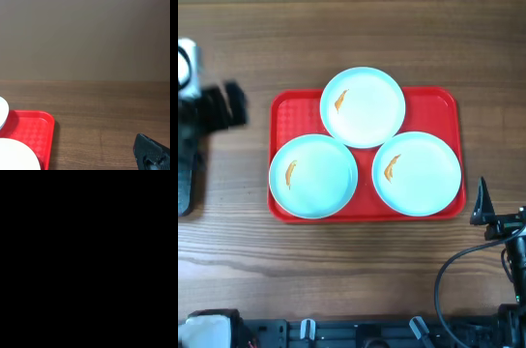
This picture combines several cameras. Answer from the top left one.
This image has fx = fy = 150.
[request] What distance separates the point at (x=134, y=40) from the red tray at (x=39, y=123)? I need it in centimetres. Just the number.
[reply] 43
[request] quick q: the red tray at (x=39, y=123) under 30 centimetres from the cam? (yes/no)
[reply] No.
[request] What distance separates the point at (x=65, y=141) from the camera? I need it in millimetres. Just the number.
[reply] 330
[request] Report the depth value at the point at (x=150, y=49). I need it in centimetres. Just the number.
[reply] 59
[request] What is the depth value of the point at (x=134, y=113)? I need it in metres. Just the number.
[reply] 0.45
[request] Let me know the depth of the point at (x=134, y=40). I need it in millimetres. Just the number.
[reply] 573
